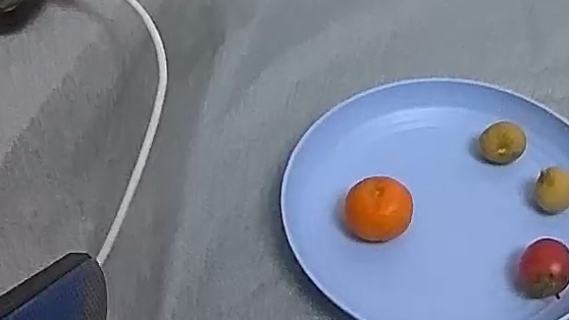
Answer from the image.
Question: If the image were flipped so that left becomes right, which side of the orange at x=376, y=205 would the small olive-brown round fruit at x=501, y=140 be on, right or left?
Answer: left

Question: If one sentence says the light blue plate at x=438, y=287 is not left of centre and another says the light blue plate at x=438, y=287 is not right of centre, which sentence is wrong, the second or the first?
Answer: the second

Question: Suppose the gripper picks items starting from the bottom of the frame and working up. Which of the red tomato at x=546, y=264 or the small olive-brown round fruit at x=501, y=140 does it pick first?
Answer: the red tomato

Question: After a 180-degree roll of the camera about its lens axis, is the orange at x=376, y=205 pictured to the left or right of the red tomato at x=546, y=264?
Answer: right

